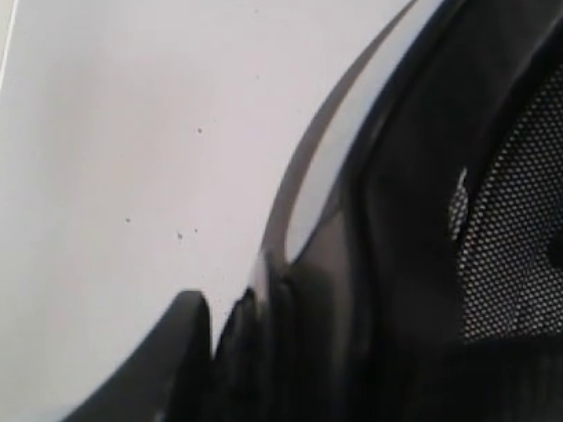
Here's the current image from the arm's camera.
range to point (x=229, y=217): 848 millimeters
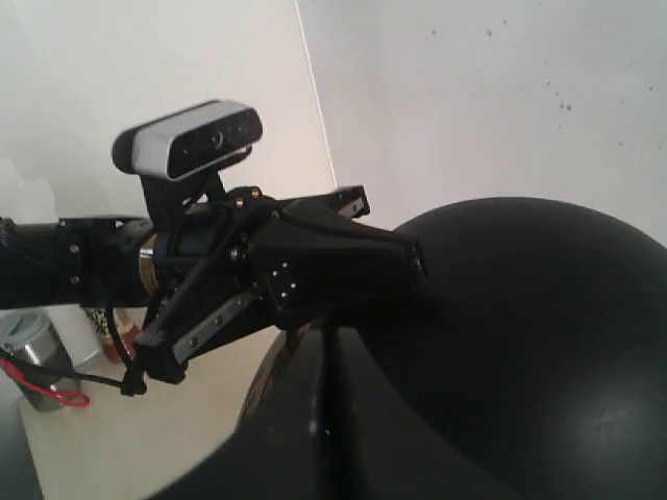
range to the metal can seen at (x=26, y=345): 839 millimeters
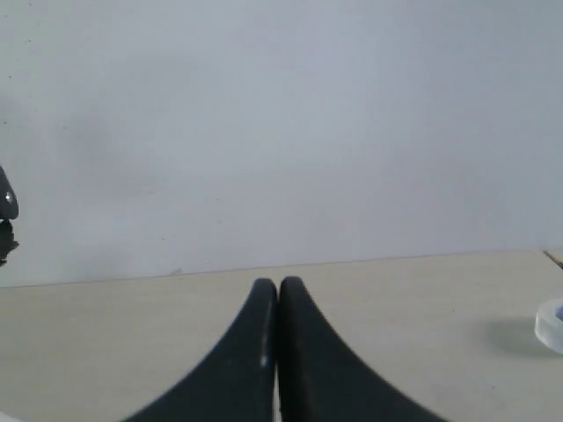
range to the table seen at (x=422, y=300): 608 millimeters
